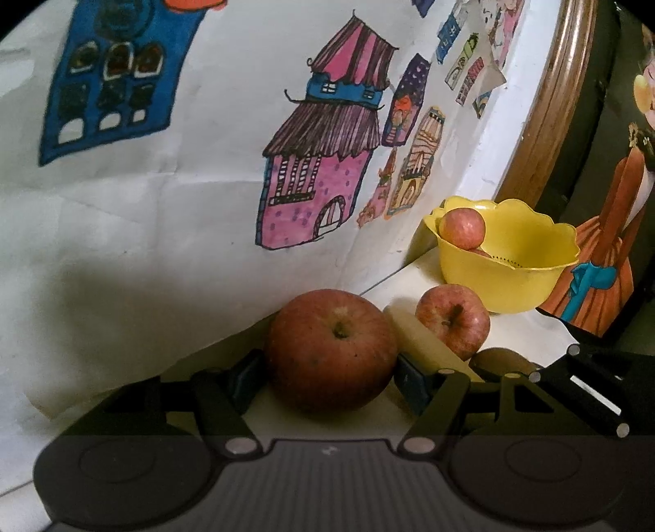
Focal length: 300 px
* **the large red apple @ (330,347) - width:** 5.9 centimeters
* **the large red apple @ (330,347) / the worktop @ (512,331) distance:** 33.1 centimeters
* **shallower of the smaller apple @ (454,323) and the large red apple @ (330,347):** the large red apple
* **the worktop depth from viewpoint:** 34.7 centimeters
